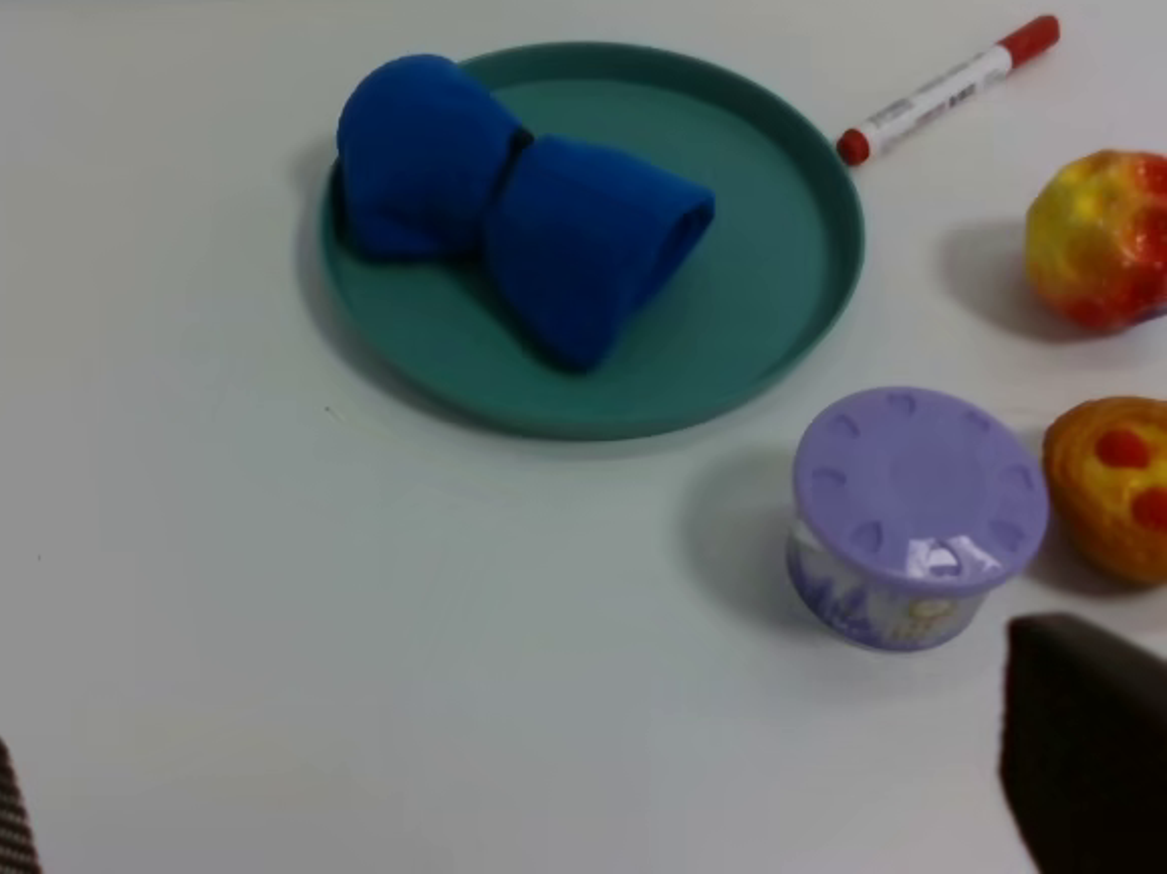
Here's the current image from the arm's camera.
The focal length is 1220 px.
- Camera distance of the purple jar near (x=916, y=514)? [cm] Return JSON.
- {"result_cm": 37.2}
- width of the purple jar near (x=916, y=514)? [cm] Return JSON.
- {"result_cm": 8.6}
